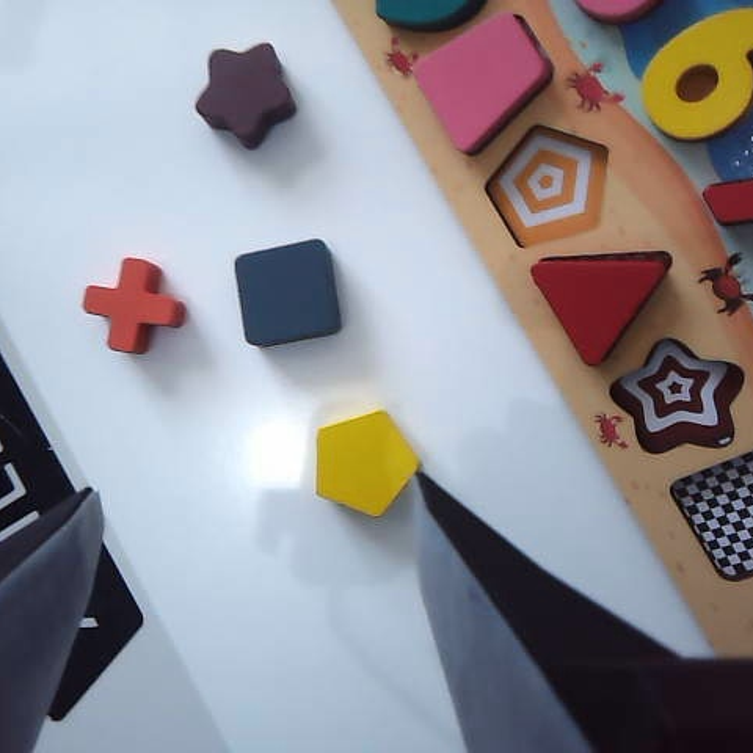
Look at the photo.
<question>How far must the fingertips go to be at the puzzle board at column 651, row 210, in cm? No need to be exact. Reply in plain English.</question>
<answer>About 15 centimetres straight-line.</answer>
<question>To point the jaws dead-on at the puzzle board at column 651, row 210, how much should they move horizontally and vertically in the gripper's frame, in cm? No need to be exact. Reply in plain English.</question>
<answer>You'd move 11 centimetres right and 4 centimetres up.</answer>
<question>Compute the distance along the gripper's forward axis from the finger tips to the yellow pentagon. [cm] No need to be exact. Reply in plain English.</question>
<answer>9 centimetres along the approach axis.</answer>
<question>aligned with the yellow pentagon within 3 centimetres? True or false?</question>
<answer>False.</answer>
